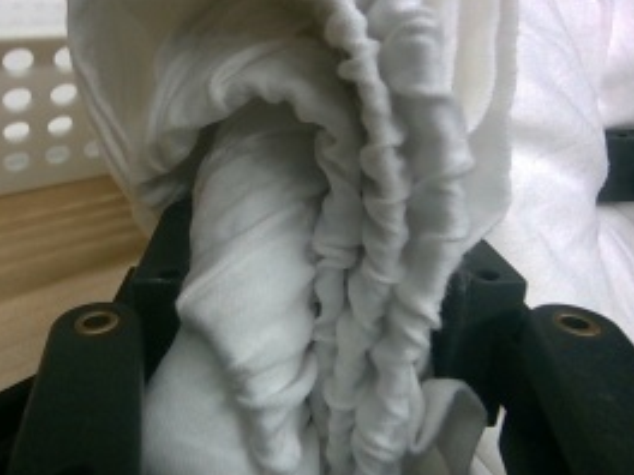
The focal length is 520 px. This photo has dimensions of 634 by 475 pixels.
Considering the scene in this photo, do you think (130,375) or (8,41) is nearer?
(130,375)

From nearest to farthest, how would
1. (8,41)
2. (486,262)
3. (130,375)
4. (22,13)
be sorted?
(130,375), (486,262), (8,41), (22,13)

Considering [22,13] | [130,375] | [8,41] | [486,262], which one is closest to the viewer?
[130,375]

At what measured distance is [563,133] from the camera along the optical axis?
13.0 cm

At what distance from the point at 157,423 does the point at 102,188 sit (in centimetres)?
16.6

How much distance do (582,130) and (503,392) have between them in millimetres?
84

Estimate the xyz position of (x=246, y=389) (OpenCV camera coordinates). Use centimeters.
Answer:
(-1.0, 2.1, 7.1)

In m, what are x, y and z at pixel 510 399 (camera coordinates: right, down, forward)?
(0.027, 0.023, 0.077)

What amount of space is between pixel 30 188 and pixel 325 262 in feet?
0.549

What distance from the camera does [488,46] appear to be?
7.0 cm

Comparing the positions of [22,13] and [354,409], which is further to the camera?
[22,13]

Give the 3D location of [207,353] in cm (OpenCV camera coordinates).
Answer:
(-1.5, 1.6, 7.2)

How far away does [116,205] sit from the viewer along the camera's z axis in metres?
0.209

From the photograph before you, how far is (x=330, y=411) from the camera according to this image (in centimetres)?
7.7

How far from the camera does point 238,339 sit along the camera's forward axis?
0.233 feet

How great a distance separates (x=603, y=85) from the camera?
0.178m

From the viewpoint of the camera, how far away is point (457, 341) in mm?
79

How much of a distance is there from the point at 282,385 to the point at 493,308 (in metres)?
0.032

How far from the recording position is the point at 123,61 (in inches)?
3.50

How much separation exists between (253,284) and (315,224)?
0.040 ft

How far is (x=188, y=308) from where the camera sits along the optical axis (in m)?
0.071

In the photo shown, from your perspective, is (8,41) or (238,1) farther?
(8,41)
